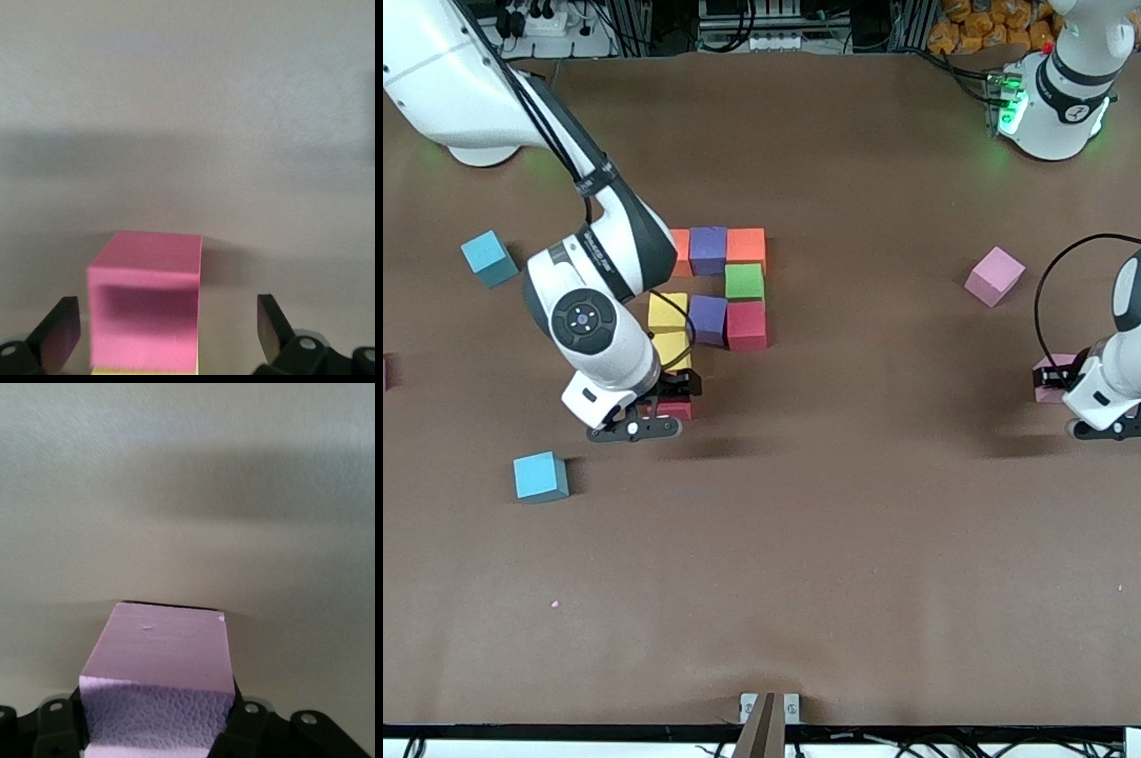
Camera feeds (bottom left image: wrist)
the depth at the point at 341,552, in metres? Looks like 0.163 metres.
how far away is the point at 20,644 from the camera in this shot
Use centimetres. About 18.5 centimetres.
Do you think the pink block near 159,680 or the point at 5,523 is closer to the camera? That would be the pink block near 159,680.
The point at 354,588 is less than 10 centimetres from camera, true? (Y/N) N
